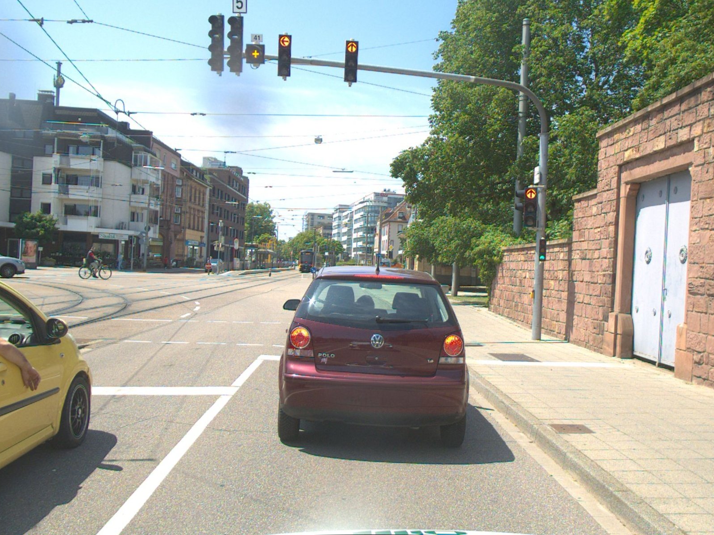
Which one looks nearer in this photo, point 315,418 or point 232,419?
point 315,418

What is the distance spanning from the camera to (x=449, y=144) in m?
24.9

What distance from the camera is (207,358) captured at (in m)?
11.1

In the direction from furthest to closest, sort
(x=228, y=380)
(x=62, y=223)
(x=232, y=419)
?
(x=62, y=223), (x=228, y=380), (x=232, y=419)

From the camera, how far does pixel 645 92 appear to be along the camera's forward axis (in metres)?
16.3

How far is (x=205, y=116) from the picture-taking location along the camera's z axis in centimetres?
2182

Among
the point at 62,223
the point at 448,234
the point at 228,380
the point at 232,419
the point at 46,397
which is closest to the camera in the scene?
the point at 46,397

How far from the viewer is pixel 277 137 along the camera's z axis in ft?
141

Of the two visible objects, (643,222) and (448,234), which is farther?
(448,234)

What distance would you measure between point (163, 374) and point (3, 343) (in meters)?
4.91

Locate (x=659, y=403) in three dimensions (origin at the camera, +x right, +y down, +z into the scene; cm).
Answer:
(326, 140, 772)

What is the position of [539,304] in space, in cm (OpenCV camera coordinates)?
(394, 75, 1544)

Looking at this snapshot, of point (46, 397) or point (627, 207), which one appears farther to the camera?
point (627, 207)

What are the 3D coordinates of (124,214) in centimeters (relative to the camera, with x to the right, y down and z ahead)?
(-2392, -519, 7451)

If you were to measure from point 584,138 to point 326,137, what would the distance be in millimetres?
24135

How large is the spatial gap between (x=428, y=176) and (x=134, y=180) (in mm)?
57468

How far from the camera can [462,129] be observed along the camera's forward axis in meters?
24.6

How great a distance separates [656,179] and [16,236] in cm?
6460

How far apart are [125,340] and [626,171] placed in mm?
9381

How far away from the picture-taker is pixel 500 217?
137 feet

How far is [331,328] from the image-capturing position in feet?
19.1

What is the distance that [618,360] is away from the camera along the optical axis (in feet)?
39.2

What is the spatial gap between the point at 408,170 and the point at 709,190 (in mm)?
19519
